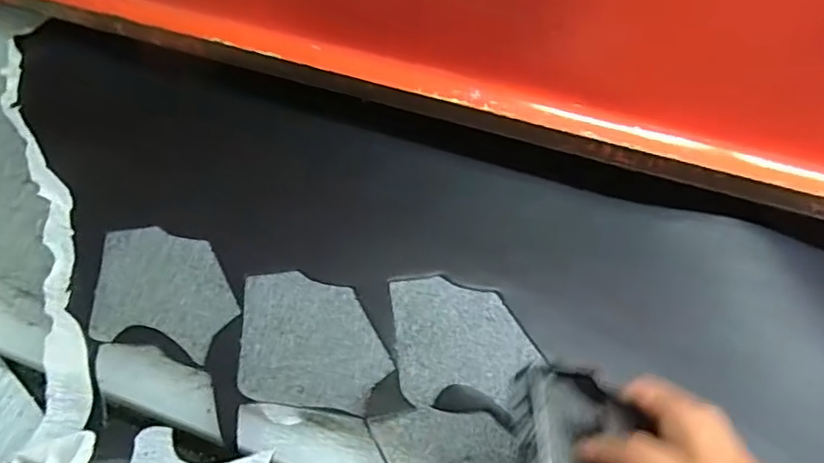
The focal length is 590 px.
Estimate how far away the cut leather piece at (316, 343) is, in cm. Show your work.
Edges: (239, 366), (394, 366)
Actual span ≈ 11.5 cm
Apparent span = 394 − 239 = 155 px
Distance = focal length × actual span ÷ apparent span = 590 × 11.5 ÷ 155 = 43.8 cm
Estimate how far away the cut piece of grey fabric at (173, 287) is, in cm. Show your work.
Edges: (98, 276), (240, 310)
Actual span ≈ 11.4 cm
Apparent span = √((240 − 98)² + (310 − 276)²) = 146 px
Distance = focal length × actual span ÷ apparent span = 590 × 11.4 ÷ 146 = 46.1 cm
